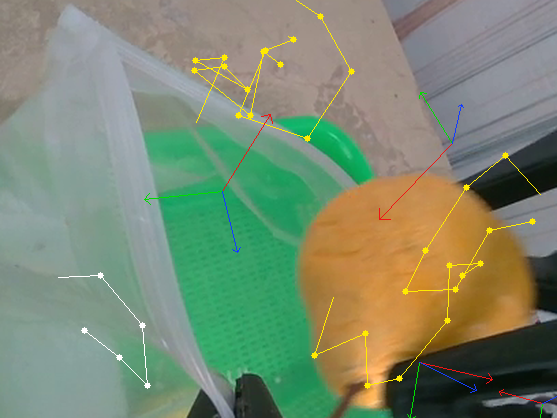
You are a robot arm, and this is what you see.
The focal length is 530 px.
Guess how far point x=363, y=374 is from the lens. around 4.8 inches
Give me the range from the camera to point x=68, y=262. around 15.3 inches
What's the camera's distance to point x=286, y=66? around 24.5 inches
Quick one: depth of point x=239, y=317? around 19.1 inches
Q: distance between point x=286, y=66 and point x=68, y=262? around 13.9 inches
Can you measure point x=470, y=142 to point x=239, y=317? around 20.0 inches
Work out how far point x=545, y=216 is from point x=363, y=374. around 29.2 inches
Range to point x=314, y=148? around 18.9 inches
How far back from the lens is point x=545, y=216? around 30.6 inches
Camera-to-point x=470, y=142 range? around 32.5 inches
